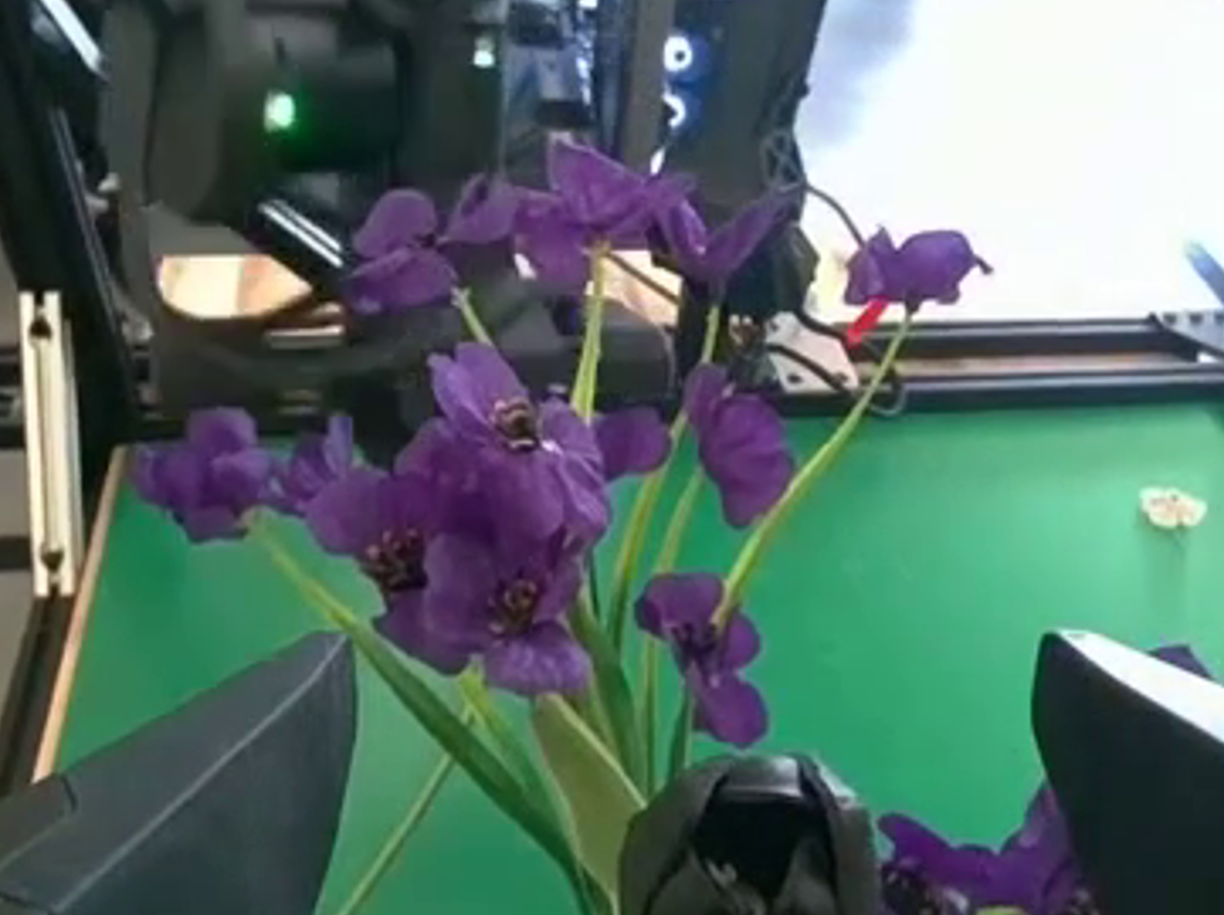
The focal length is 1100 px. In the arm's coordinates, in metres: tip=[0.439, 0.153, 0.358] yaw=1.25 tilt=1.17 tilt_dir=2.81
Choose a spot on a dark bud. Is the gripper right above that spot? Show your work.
Dark bud: at (747, 869)
Spot straight below the gripper: (689, 877)
Error right in the image ~ 0.008 m
Error up in the image ~ 0.003 m
Image right, in the arm's axes = (cos(yaw), sin(yaw)) = (cos(1.25), sin(1.25)) = (0.315, 0.949)
Image up, in the arm's axes = (-sin(yaw), cos(yaw)) = (-0.949, 0.315)
Move = error right * image right + error up * image up = 0.008 * (0.315, 0.949) + 0.003 * (-0.949, 0.315) = (0.000, 0.009) m
New position = tip + move = (0.439, 0.153) + (0.000, 0.009) = (0.439, 0.162) m
Length of the move = sqrt(0.000**2 + 0.009**2) = 0.009 m
Lined up (within 0.02 m)? 0.009 < 0.02, so yes
